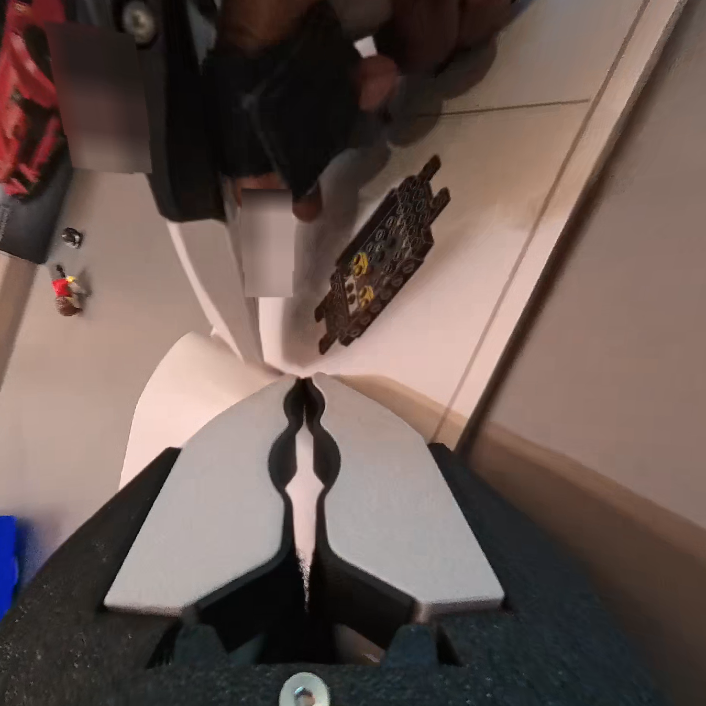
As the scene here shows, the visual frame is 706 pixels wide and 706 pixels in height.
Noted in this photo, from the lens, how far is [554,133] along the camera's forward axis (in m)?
0.124

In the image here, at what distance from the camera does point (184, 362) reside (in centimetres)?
18.1

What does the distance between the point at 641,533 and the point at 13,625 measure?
0.115 metres

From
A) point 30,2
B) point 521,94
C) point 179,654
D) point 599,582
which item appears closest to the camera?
point 179,654

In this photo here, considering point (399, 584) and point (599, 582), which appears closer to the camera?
point (399, 584)

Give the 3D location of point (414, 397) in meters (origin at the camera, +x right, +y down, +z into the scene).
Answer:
(0.017, 0.014, 0.126)

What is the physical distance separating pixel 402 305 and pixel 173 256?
0.159m

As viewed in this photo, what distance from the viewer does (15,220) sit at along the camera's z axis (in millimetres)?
355

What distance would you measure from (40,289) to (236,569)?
430mm

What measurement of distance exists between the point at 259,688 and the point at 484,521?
1.90 inches

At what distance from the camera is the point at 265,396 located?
11.1 cm

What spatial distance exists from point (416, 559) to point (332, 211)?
13.2 centimetres

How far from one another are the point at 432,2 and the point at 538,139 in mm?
42

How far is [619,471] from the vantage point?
96mm

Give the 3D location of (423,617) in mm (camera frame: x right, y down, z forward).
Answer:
(10, 40, 60)

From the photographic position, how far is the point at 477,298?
124 millimetres

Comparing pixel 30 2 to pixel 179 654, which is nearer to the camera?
pixel 179 654

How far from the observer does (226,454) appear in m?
0.089

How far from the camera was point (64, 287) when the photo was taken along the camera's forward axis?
0.982 feet

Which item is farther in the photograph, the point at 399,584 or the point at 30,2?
the point at 30,2

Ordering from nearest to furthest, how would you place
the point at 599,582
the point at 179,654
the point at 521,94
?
the point at 179,654
the point at 599,582
the point at 521,94

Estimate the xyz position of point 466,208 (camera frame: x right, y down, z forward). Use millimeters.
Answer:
(31, -40, 133)

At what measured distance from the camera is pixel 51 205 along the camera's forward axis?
0.373m
